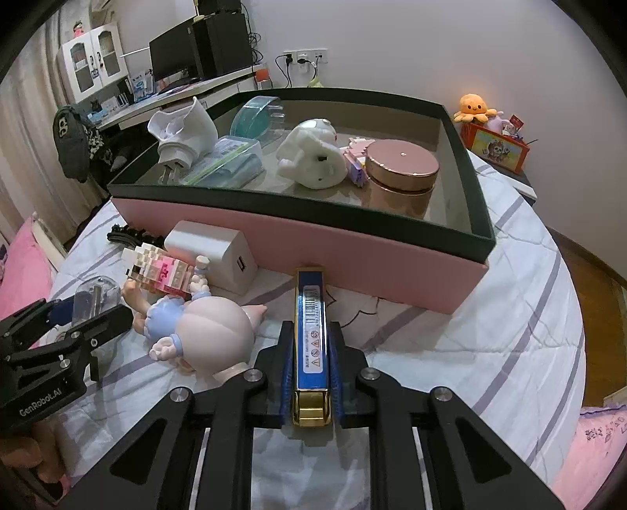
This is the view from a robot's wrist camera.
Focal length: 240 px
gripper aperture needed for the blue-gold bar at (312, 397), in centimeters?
1.4 centimeters
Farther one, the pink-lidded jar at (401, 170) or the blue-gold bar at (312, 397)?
The pink-lidded jar
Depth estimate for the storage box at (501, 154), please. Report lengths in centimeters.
74.7 centimeters
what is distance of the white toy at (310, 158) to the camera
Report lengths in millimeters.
163 millimeters
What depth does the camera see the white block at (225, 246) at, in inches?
4.7 inches
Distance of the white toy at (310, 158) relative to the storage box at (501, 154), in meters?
1.145 meters
